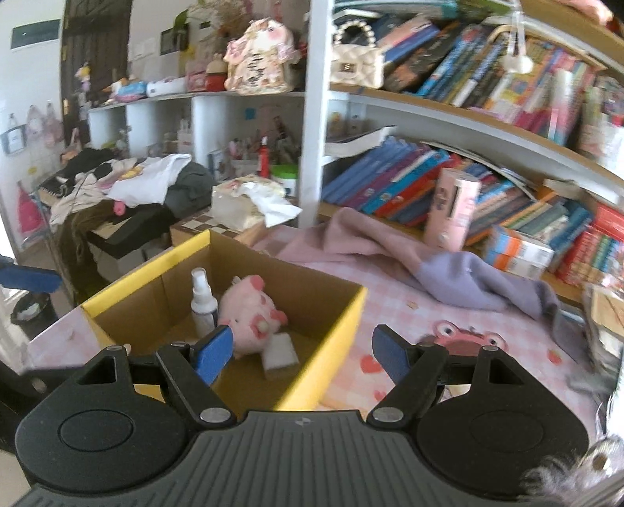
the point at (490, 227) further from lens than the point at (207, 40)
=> no
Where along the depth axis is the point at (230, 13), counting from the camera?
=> It's roughly 61 cm from the lens.
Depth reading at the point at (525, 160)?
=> Maybe 57 cm.
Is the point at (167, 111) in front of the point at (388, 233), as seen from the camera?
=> no
